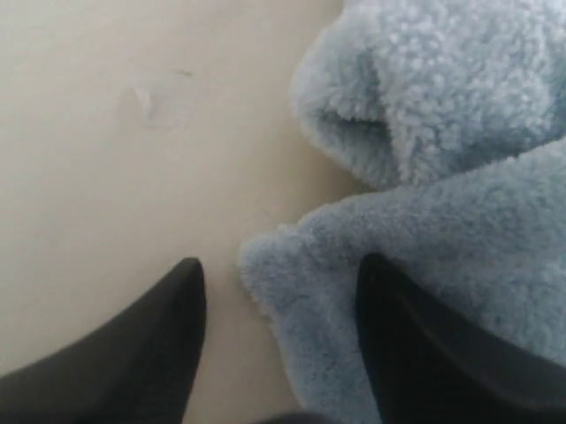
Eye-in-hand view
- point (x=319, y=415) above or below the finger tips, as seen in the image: below
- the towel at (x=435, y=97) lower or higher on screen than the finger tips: higher
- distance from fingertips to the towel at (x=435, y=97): 6.7 cm
